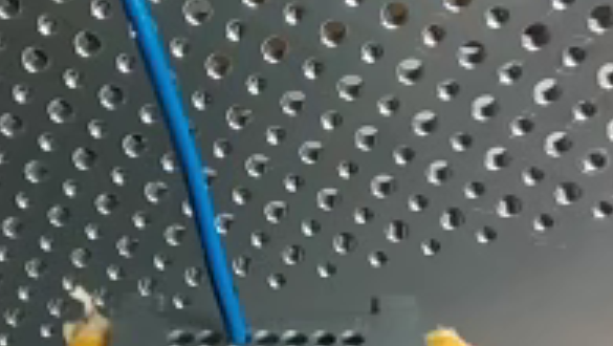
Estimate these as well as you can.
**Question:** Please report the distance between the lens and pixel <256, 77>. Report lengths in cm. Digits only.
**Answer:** 32.1

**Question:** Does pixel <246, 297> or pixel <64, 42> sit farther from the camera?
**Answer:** pixel <246, 297>

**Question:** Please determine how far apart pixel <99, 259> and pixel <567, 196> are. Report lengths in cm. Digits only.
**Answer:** 17.5

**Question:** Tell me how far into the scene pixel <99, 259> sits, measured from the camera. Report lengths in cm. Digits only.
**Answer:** 36.1

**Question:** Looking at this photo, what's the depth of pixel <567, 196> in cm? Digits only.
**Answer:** 33.9

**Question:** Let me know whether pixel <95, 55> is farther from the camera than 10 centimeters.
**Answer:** yes

